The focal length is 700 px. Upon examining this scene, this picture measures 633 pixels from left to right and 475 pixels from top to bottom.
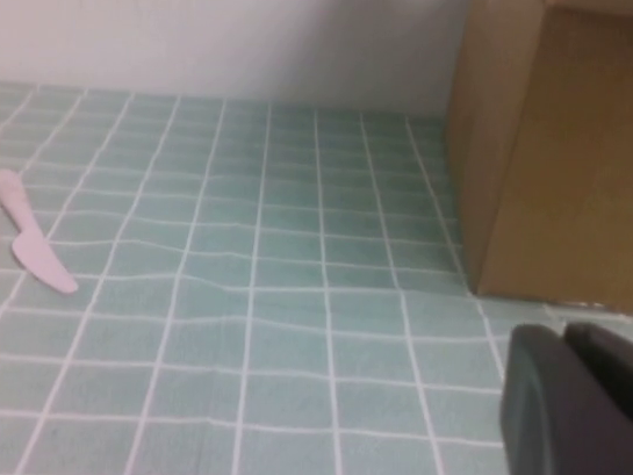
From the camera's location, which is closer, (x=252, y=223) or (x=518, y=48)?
(x=518, y=48)

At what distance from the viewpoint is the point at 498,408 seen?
1.210 feet

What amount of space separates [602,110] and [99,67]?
1.677 feet

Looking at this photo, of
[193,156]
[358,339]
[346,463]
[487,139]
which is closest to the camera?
[346,463]

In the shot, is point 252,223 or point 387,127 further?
point 387,127

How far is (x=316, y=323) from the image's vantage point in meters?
0.415

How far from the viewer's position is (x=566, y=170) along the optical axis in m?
0.409

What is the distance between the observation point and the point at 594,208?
0.419m

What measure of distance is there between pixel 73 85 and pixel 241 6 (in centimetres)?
19.4

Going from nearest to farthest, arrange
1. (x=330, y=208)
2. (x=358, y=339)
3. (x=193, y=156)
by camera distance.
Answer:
1. (x=358, y=339)
2. (x=330, y=208)
3. (x=193, y=156)

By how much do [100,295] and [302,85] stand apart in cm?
38.5

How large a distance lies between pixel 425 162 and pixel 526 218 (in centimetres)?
22.2

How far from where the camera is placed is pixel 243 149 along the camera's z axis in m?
0.627

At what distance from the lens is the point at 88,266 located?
44.5cm

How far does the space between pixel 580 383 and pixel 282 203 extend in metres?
0.457

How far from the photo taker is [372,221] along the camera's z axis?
1.748 feet

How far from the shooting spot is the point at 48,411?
13.26 inches

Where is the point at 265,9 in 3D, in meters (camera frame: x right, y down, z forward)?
(-0.050, -0.224, 0.693)

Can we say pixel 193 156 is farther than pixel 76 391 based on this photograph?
Yes

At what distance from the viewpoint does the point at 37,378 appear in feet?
1.165

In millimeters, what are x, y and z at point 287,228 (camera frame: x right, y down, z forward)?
(-21, -7, 510)

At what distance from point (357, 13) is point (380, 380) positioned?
43.7 cm

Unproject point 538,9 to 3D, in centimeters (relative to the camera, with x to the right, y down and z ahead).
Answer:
(11.8, -12.2, 38.4)
